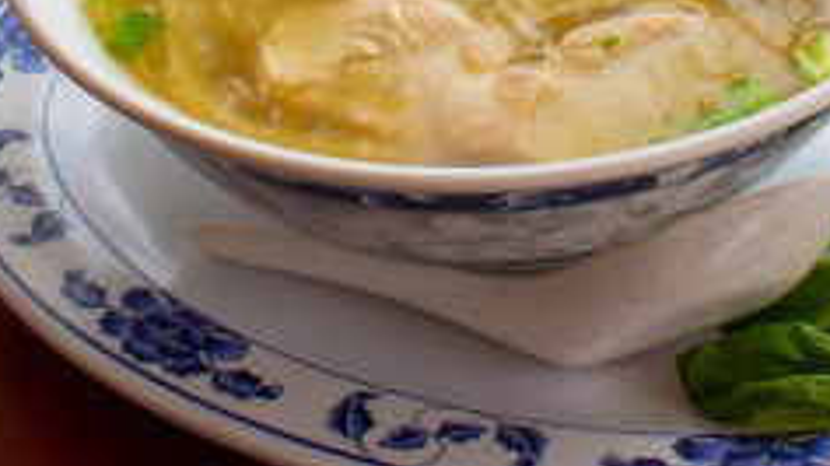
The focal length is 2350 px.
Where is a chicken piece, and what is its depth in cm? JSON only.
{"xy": [583, 89], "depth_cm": 43.7}
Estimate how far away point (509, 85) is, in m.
0.439
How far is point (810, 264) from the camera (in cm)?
41.9
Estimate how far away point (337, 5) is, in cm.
46.5
